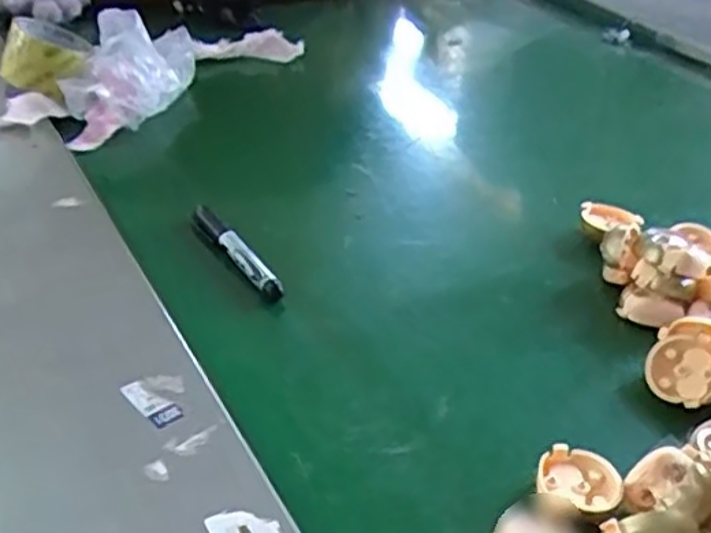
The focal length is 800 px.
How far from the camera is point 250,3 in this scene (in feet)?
3.83

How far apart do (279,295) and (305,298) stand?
0.02 metres

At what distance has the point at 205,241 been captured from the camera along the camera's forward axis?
2.204ft

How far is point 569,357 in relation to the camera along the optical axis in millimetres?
572

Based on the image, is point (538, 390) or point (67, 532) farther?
point (538, 390)

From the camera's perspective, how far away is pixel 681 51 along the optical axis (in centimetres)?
109.1

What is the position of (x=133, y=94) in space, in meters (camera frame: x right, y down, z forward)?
(-0.231, -0.178, 0.827)

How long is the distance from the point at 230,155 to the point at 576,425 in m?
0.70

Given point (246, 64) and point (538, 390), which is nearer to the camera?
point (538, 390)

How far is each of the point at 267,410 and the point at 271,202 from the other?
2.257ft

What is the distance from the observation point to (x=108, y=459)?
0.45m

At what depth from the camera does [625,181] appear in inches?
31.32

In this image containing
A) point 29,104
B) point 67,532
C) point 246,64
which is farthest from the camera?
point 246,64

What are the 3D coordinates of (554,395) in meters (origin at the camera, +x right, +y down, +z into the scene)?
(0.135, 0.088, 0.540)

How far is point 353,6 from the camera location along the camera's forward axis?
1330mm

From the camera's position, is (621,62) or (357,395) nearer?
(357,395)

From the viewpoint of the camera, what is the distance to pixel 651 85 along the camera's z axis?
0.99 meters

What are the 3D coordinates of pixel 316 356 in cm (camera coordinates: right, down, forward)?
(-2.7, 6.3, 56.1)

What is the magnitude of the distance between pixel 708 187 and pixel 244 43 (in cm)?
60.2

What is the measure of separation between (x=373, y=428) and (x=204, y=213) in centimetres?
27.2

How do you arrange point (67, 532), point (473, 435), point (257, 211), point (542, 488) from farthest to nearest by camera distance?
point (257, 211) > point (473, 435) > point (542, 488) > point (67, 532)

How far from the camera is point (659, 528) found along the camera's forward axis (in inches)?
16.09

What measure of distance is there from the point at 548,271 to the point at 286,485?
0.972ft
